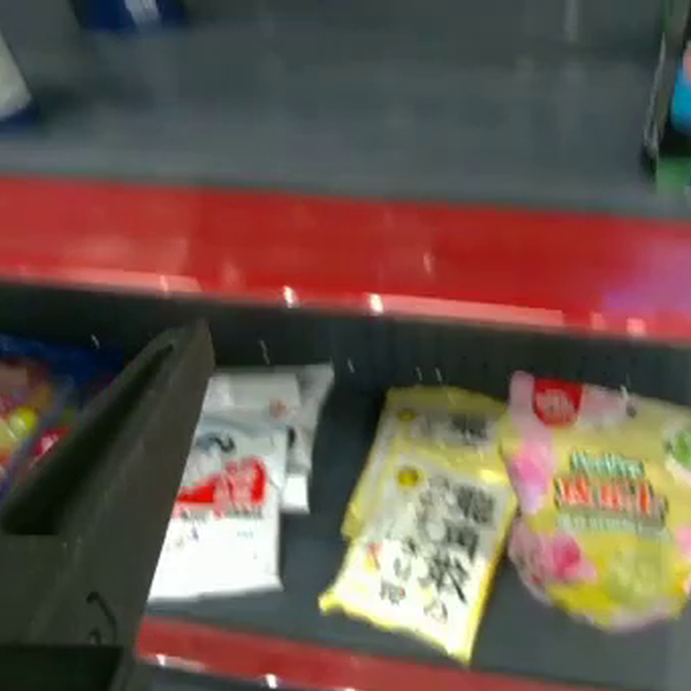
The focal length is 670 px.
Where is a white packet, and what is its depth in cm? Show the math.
Pixel: (219, 558)
Edge pixels: (214, 594), (225, 416)
Apparent size = sqrt((225 - 214)^2 + (594 - 416)^2) = 178 px
Real size: about 17.2 cm
Depth = focal length * real size / apparent size = 670 * 17.2 / 178 = 64.7 cm
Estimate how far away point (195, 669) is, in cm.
59.1
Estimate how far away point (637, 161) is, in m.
0.253
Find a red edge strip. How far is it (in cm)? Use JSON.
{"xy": [193, 647], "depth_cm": 58.2}
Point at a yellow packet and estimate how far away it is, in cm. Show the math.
Pixel: (412, 584)
Edge pixels: (365, 524), (492, 570)
Apparent size = sqrt((492 - 365)^2 + (570 - 524)^2) = 135 px
Real size: about 12.0 cm
Depth = focal length * real size / apparent size = 670 * 12.0 / 135 = 59.6 cm
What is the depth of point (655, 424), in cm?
46.7
